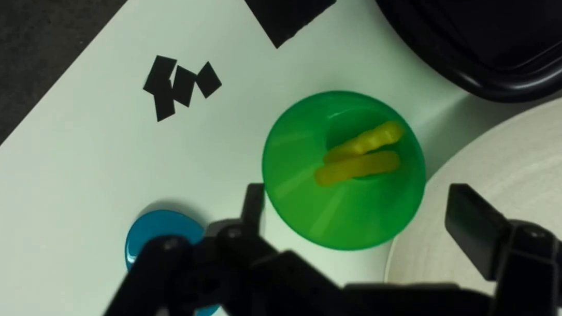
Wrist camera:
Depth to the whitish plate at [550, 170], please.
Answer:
210 millimeters
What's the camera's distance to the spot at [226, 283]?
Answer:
118 millimeters
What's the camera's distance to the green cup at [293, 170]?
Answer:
200 millimeters
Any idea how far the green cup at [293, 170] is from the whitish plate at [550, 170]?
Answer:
143 millimeters
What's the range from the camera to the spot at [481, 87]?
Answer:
194 millimeters
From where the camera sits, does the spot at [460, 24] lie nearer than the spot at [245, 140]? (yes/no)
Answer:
yes
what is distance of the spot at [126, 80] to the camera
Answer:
305 millimeters
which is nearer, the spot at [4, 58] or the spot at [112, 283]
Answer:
the spot at [112, 283]
